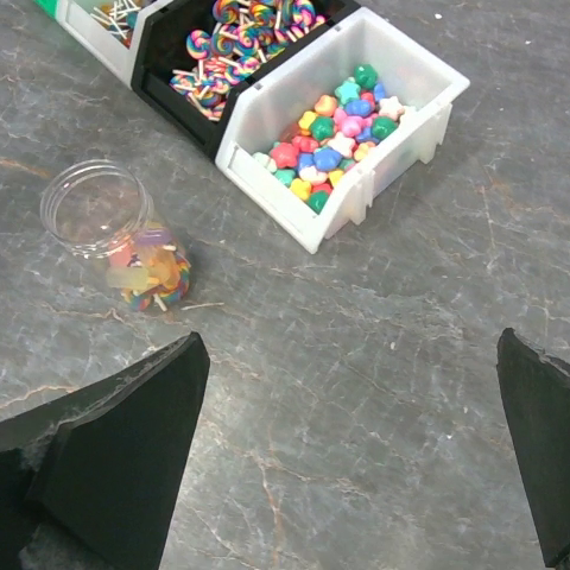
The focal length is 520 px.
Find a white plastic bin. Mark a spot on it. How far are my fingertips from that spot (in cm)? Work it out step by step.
Where the fingertips would meet: at (350, 344), depth ≈ 15.0 cm
White plastic bin: at (363, 40), depth ≈ 45.2 cm
Ahead = object depth − fingertip depth = 45.2 − 15.0 = 30.2 cm
Right of the fingertips ≈ 0.9 cm
Down from the fingertips ≈ -23.4 cm
Total distance = √(ahead² + right² + down²) = √(30.2² + 0.9² + (-23.4)²) = 38.2 cm
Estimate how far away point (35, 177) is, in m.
0.461
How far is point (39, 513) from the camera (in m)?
0.071
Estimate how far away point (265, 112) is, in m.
0.421
